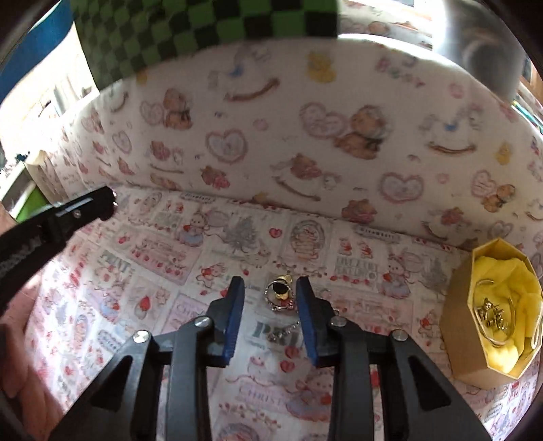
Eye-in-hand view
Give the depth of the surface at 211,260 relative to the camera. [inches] 6.2
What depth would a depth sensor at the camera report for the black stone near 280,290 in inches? 5.5
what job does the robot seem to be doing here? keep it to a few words probably picking up small jewelry
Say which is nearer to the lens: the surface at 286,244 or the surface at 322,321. surface at 322,321
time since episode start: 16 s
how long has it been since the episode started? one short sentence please it's been 16 seconds since the episode started.
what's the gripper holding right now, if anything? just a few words nothing that i can see
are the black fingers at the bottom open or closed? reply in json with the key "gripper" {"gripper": "open"}
